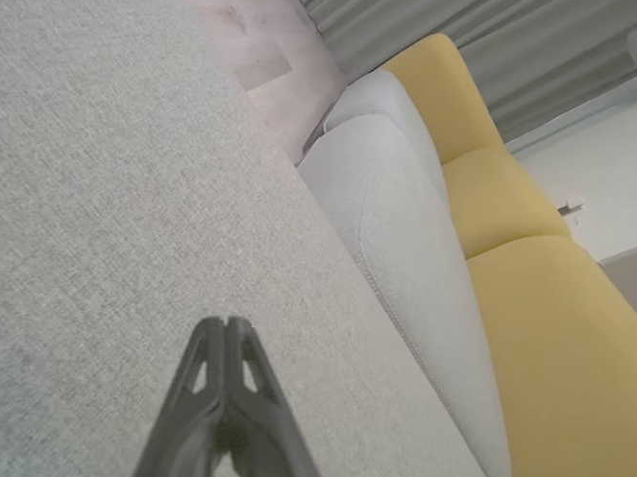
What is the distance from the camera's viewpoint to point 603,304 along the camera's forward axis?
4.091ft

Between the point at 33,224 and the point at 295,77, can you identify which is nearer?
the point at 33,224

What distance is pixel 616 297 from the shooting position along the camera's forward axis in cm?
129.5

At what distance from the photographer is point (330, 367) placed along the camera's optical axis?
267mm

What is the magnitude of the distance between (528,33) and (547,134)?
2.092 ft

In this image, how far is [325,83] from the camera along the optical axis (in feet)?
9.152

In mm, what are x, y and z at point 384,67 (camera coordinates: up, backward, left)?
(919, -2787, -340)

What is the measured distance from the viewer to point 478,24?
3326 millimetres

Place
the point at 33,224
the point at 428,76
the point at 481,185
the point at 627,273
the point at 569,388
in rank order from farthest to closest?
the point at 428,76 > the point at 481,185 > the point at 627,273 > the point at 569,388 > the point at 33,224

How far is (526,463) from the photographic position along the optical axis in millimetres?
899

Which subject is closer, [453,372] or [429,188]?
[453,372]

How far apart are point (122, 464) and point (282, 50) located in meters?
2.337

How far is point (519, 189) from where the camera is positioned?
201.8cm

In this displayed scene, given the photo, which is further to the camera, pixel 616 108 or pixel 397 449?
pixel 616 108

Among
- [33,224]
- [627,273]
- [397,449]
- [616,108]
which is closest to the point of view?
[33,224]

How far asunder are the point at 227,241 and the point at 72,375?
117mm

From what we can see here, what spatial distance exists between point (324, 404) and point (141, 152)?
6.09 inches

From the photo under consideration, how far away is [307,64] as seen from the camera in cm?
257.8

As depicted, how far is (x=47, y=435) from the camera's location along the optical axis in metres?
0.113

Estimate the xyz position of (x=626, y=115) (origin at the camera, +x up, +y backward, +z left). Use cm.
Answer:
(64.5, -292.9, -162.7)

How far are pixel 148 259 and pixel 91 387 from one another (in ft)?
0.194

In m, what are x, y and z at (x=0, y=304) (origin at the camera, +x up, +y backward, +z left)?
(-0.018, -0.117, 0.089)

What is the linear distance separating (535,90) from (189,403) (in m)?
3.763
